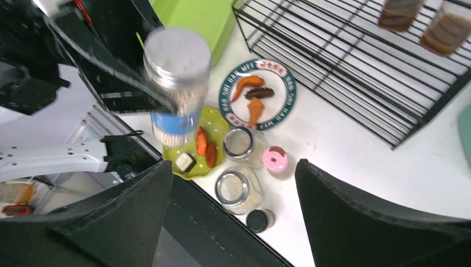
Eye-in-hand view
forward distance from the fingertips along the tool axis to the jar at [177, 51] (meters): 0.104
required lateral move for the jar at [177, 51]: left
